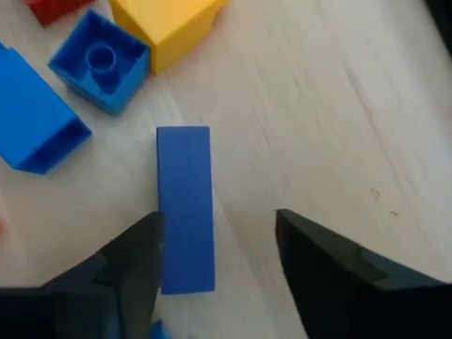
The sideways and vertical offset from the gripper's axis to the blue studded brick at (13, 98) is 78 millimeters to the left and 41 millimeters up.
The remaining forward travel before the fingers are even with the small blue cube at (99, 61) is 47 millimeters.
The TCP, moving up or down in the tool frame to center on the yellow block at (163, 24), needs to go 68 millimeters up.
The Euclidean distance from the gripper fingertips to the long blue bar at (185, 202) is 28 millimeters.
